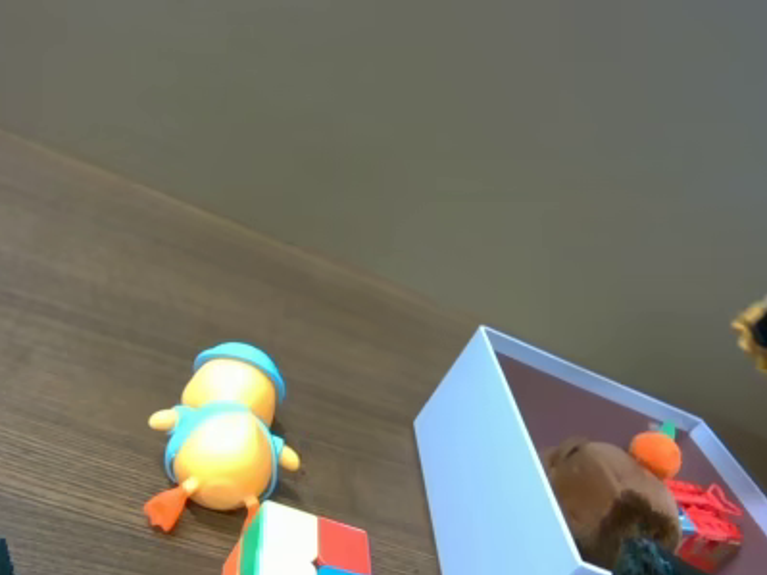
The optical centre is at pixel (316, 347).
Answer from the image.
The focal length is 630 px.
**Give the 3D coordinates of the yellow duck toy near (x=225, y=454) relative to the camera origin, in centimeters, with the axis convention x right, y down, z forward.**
(-4.2, 5.0, 29.2)

